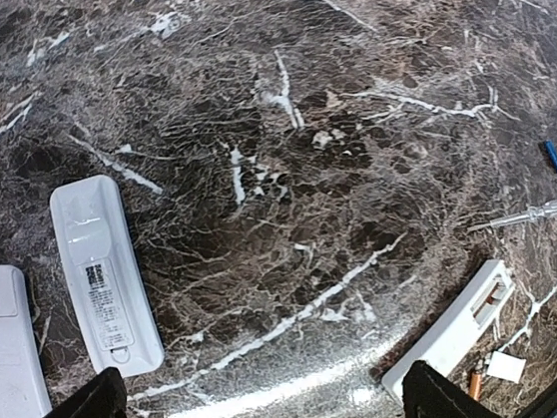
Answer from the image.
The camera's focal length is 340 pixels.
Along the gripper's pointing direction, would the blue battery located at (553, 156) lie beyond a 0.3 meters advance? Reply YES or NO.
NO
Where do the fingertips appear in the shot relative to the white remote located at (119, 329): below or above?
The fingertips appear below the white remote located at (119, 329) in the shot.
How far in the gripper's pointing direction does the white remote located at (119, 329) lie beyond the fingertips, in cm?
Looks like 7.9 centimeters.
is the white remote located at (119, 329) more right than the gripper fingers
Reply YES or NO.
NO
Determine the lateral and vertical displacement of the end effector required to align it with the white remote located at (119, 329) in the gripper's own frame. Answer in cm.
Move 8.8 centimeters to the left and 5.8 centimeters down.
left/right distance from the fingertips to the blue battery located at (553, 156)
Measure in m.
0.343 meters to the right.
